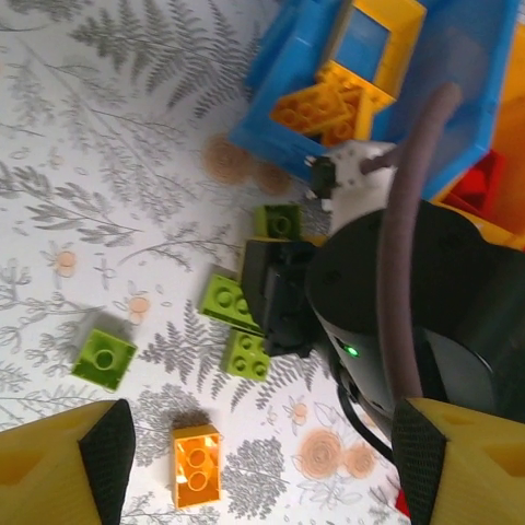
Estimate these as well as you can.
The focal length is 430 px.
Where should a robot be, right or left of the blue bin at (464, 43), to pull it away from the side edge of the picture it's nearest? left
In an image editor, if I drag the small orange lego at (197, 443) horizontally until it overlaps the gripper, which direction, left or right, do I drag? right
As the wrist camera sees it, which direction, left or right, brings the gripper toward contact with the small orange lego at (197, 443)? left
